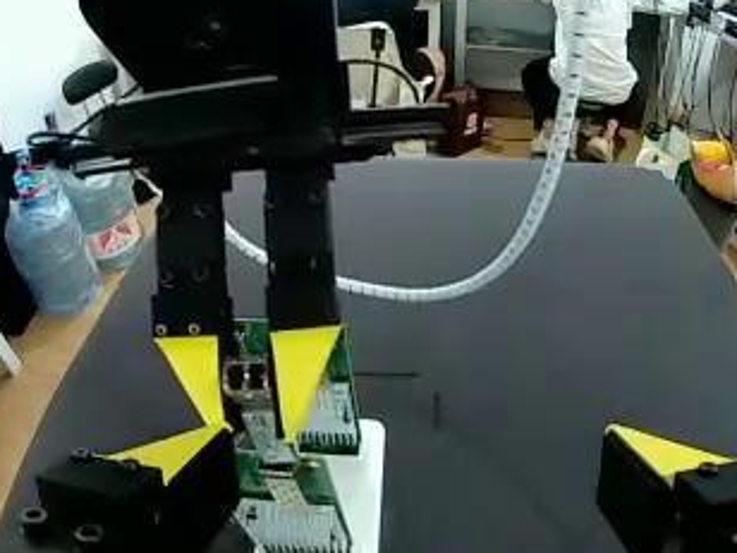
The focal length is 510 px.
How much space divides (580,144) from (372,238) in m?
1.889

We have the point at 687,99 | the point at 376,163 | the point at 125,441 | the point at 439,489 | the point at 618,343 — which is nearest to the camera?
the point at 439,489

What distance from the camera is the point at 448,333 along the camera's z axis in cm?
43.9

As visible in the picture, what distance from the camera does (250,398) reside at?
6.82 inches

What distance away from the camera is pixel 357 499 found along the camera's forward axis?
32.5 cm

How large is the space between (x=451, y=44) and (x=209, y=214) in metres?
2.370

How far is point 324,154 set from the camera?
6.66 inches

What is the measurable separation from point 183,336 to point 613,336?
0.381 metres

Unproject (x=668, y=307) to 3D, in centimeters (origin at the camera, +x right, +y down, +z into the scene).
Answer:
(29.7, 3.5, 43.7)

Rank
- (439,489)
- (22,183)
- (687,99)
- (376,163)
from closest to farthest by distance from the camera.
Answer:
(439,489)
(376,163)
(22,183)
(687,99)

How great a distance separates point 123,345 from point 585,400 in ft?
1.372

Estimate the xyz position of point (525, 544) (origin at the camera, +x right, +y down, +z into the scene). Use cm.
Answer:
(9.9, 18.0, 28.9)

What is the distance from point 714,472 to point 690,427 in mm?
344

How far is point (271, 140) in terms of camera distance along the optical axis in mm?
160

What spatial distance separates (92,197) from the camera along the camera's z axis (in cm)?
153.4

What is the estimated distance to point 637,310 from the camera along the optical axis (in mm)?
439

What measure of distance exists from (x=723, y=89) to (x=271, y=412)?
2.348m

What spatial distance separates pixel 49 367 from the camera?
1378mm

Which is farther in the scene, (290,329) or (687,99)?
(687,99)

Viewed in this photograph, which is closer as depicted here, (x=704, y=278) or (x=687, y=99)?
(x=704, y=278)

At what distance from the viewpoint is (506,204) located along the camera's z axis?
586mm

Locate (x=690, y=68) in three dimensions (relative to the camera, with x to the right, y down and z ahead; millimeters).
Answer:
(1574, -1022, 1959)

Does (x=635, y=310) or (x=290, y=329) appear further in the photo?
(x=635, y=310)
